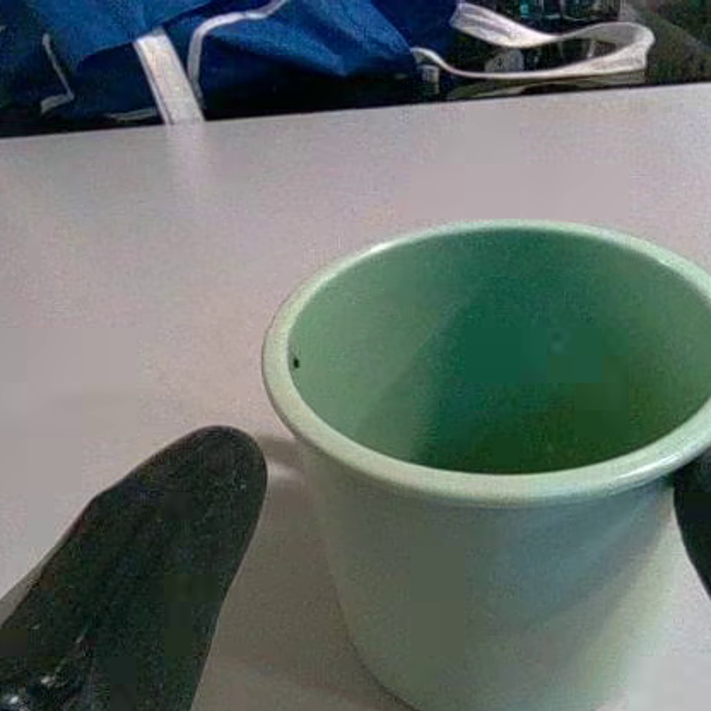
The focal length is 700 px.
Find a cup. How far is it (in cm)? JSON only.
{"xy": [496, 392], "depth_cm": 16.8}
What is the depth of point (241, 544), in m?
0.10
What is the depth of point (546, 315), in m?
0.15
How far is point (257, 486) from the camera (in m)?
0.10
